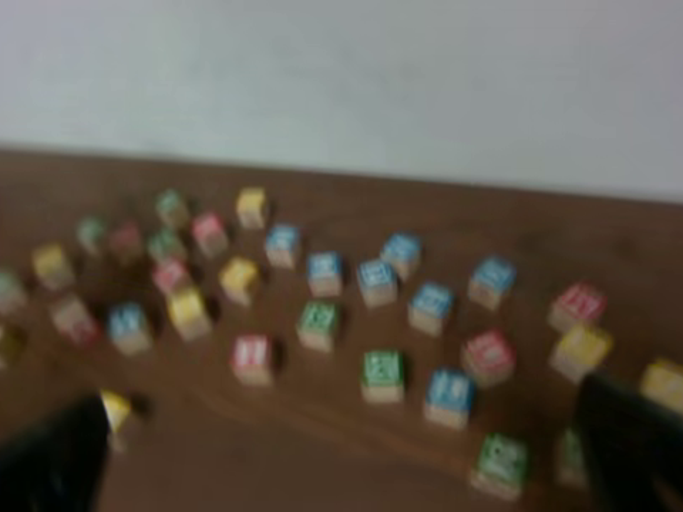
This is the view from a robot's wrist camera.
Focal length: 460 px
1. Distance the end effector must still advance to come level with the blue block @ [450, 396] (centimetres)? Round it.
Estimated 22 centimeters.
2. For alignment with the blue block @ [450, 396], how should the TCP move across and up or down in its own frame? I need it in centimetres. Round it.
It's 9 centimeters right and 18 centimeters down.
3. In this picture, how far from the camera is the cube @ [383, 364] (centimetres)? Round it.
I'd say 39 centimeters.
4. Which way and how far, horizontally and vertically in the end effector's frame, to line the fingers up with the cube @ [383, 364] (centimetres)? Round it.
You'd move 4 centimeters right and 18 centimeters down.
